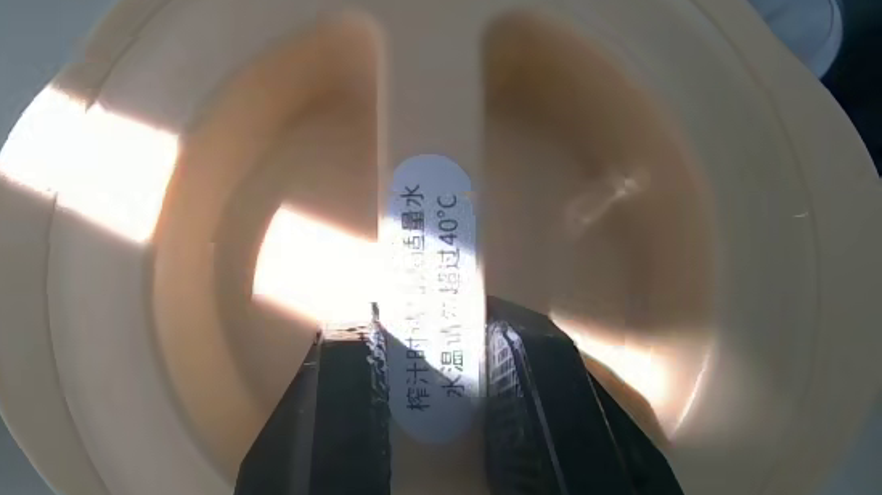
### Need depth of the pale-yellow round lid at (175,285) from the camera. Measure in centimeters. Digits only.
10.6

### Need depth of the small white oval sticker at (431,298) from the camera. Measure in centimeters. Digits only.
9.1

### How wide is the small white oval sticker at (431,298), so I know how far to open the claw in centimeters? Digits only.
1.4

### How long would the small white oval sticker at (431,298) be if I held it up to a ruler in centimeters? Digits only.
4.2

